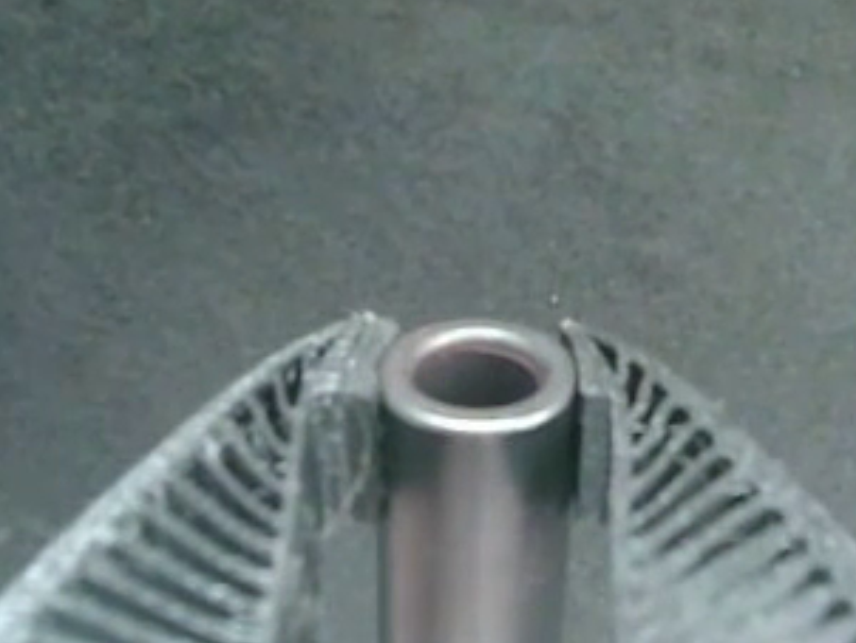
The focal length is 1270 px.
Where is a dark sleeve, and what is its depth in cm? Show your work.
Pixel: (471, 548)
Opposite edges: (378, 528), (571, 528)
Span in pixels = 571 - 378 = 193 px
Real span ≈ 1.9 cm
Depth = focal length * real span / span in pixels = 1270 * 1.9 / 193 = 12.5 cm
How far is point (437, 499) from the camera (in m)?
0.119
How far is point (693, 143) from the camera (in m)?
0.239
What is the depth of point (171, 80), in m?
0.241
